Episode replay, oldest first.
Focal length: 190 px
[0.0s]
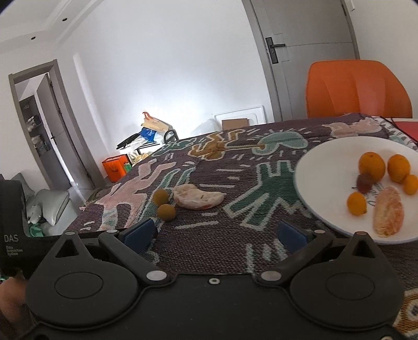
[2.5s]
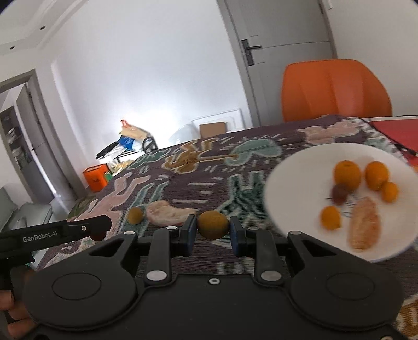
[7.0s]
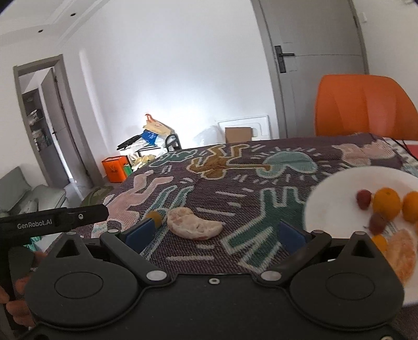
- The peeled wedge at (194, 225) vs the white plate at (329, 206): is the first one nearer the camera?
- No
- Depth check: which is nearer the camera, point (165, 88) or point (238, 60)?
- Point (238, 60)
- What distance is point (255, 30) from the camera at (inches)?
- 49.6 inches
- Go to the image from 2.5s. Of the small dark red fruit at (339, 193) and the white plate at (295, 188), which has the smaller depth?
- The small dark red fruit
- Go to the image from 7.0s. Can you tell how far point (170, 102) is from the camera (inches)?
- 72.2 inches
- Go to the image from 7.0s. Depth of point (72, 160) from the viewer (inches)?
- 96.5 inches
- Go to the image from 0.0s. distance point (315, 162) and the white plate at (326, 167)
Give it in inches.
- 0.7 inches
